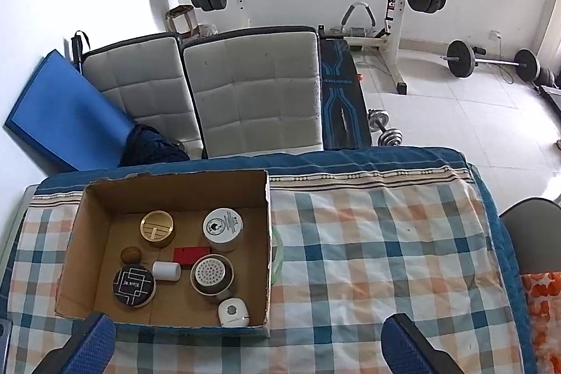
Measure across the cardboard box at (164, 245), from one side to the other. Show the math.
Real size ≈ 26.4 cm
Edges: (161, 328), (168, 175)
Size in the image = √((168 - 161)² + (328 - 175)²) = 153 px
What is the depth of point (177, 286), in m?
0.548
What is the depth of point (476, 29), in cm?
170.5
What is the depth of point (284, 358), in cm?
46.8
